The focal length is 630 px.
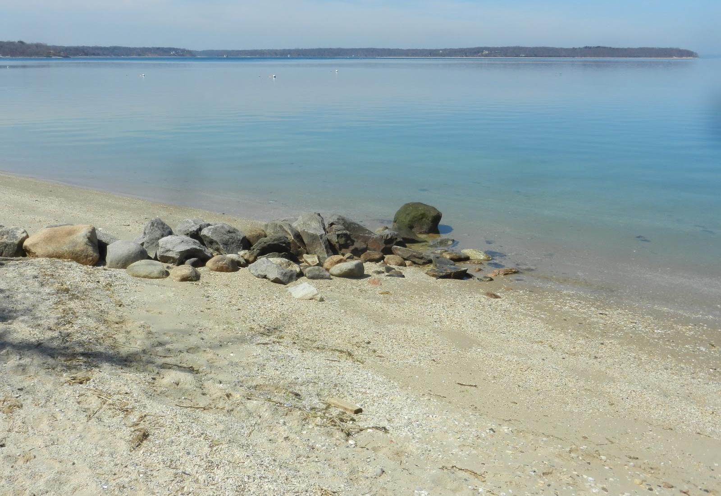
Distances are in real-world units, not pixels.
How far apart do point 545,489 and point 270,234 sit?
6.19 metres

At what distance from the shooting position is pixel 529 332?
6.38 m

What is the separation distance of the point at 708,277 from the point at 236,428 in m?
7.31

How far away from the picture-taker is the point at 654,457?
4.17 metres

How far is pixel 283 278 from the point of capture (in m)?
7.30

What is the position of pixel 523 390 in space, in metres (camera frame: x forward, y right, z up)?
(5.00, 1.30, -1.14)

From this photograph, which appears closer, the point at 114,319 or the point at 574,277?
the point at 114,319

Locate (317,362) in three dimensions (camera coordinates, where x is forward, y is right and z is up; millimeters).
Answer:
(5066, -351, -923)

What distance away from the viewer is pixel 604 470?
153 inches

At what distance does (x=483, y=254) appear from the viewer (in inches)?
356

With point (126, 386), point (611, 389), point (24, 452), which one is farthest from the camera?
point (611, 389)

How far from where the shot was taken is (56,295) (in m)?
5.62

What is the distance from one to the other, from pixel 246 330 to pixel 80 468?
2451 millimetres

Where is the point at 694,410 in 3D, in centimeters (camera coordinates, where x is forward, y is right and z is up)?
(490, 261, -127)

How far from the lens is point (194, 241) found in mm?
7836

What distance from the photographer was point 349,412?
422 cm

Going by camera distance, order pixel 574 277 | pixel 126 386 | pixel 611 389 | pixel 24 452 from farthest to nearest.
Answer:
1. pixel 574 277
2. pixel 611 389
3. pixel 126 386
4. pixel 24 452

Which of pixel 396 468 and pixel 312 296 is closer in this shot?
pixel 396 468

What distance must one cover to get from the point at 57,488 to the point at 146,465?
17.2 inches

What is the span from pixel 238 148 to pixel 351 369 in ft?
49.2

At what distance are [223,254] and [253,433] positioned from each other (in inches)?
184

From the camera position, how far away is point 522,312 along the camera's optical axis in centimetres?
701
